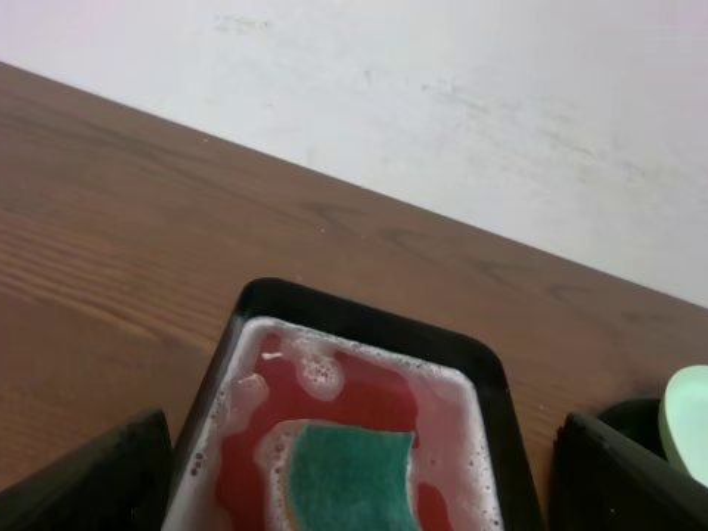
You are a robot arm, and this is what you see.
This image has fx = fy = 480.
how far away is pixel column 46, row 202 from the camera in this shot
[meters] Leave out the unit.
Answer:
0.382
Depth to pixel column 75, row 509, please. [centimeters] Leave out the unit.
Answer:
6.7
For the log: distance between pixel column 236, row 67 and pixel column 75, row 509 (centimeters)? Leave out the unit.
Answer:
52.8
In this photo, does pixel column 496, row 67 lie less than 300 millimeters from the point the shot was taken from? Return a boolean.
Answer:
false
